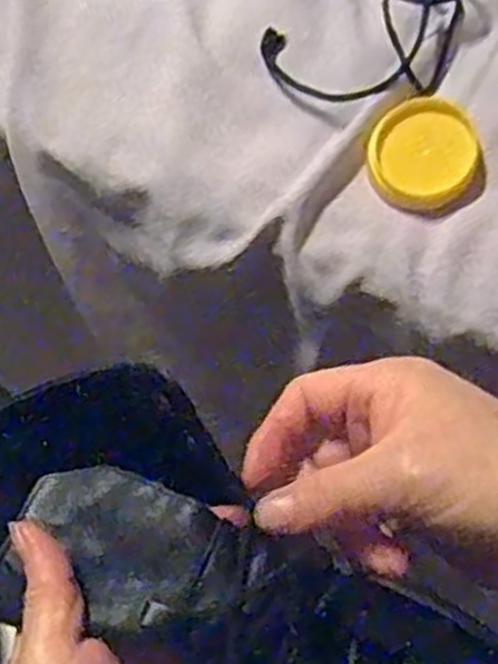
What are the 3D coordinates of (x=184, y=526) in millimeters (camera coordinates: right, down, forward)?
(-25, 75, 313)

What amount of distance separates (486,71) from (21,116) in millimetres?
259

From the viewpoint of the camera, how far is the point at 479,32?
19.97 inches

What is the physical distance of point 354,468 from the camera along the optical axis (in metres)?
0.283

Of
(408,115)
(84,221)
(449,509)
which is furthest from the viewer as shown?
(84,221)

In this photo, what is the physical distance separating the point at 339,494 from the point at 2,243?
386 mm

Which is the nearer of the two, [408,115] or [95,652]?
[95,652]

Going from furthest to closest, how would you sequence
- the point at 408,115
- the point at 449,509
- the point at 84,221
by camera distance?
the point at 84,221 → the point at 408,115 → the point at 449,509

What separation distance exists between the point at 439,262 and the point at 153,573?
240mm

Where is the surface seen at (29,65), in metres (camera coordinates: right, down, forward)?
(-0.129, -0.151, 0.513)

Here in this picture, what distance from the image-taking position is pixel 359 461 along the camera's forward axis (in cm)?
28.3

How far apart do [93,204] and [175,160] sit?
64 millimetres

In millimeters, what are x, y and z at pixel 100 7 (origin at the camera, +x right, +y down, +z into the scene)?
(-87, -182, 518)

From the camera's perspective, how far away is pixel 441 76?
49.6cm

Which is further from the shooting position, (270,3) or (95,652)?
(270,3)

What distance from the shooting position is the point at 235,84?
1.659 feet

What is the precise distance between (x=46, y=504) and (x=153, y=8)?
12.36 inches

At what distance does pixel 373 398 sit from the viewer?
300 millimetres

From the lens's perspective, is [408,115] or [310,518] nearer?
[310,518]

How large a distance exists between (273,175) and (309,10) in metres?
0.101

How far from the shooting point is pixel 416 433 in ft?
0.920

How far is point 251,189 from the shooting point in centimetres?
48.5

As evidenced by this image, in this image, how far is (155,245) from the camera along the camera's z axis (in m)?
0.516
